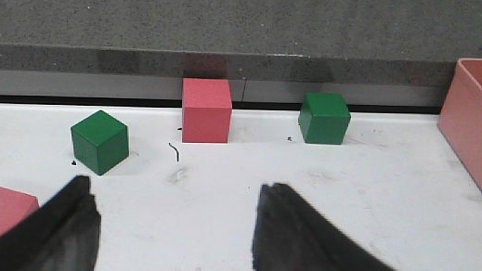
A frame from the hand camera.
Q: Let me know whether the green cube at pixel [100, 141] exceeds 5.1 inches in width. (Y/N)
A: N
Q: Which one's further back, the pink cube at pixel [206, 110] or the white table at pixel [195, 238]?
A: the pink cube
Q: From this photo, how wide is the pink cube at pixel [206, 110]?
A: 2.4 inches
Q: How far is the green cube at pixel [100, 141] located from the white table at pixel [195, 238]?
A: 5.9 inches
